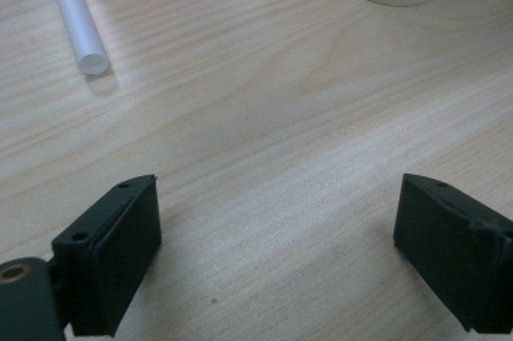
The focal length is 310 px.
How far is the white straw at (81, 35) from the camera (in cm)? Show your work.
Actual span ~ 1.2 cm
Edge pixels: (70, 39), (96, 31)
Span in the image = sqrt((96 - 70)**2 + (39 - 31)**2) = 27 px
Distance from the camera = focal length * actual span / span in the image = 310 * 1.2 / 27 = 13.8 cm
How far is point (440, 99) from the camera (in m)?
0.134
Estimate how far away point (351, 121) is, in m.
0.128
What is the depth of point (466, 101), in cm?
13.4
